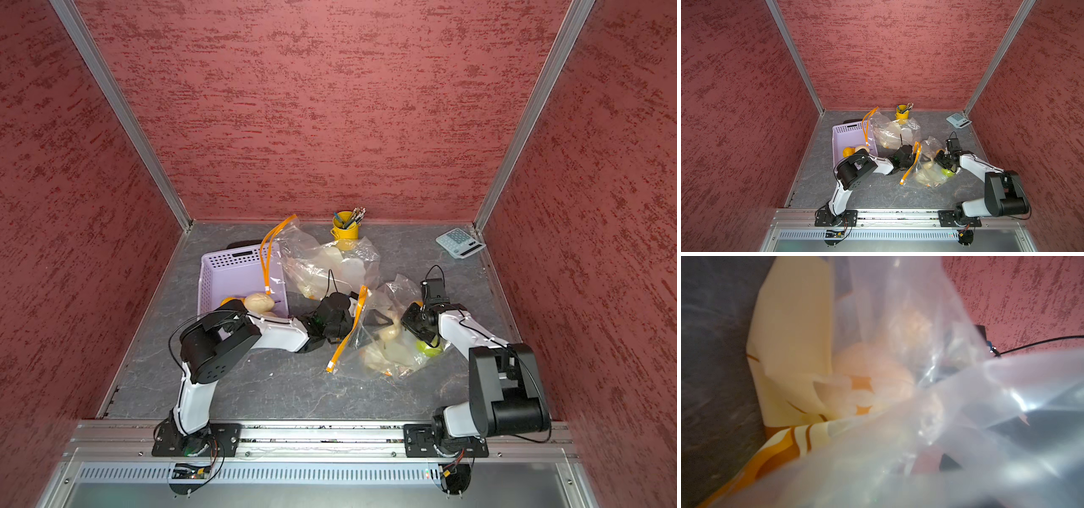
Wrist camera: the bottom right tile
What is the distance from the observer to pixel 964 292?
1.378 feet

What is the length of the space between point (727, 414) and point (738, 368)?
0.021 m

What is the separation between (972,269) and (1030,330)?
22.2 cm

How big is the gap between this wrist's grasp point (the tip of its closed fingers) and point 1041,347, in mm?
527

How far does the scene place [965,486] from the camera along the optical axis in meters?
0.068

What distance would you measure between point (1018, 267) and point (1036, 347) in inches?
7.92

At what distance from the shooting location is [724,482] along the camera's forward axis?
72 mm

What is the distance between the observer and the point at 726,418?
2.65 inches

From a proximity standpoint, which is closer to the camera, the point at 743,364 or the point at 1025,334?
the point at 743,364

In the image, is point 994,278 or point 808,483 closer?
point 808,483

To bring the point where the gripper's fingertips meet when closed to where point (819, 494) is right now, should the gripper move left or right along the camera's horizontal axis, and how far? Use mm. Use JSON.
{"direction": "left", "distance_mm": 29}

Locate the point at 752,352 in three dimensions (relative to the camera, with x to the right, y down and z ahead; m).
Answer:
(-0.064, -0.013, 0.070)

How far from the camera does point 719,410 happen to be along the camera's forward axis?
65 mm

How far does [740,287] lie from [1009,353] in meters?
0.552

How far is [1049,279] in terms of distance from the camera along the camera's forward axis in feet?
1.135

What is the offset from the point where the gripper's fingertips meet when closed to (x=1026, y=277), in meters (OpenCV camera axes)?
(0.371, -0.300, 0.266)

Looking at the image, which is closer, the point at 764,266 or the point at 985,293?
the point at 764,266

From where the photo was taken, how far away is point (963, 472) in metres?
0.089

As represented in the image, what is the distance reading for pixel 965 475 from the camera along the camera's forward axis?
8.8cm

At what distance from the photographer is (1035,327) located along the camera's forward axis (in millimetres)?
373

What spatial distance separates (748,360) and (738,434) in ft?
0.120

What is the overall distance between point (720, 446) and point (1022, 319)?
583mm

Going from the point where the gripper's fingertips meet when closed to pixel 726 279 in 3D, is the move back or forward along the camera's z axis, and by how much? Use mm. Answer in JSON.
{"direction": "back", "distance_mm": 36}

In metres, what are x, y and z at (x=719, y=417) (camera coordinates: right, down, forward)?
(-0.074, 0.016, 0.065)

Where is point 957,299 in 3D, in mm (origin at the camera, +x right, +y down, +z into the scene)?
(227, -225, 419)
